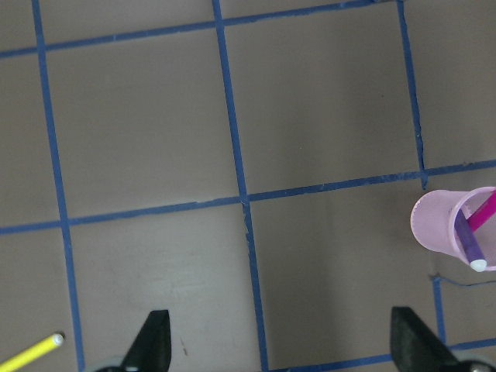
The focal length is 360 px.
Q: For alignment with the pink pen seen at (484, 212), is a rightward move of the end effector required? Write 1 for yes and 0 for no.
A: 1
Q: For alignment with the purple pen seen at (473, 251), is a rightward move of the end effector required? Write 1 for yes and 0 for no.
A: 1
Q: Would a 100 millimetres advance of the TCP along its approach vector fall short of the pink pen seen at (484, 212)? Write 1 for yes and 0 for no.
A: 1
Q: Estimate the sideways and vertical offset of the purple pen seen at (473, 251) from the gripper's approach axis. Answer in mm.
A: The gripper should go 225 millimetres right and 34 millimetres down.
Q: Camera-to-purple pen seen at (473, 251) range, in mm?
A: That's 380 millimetres.
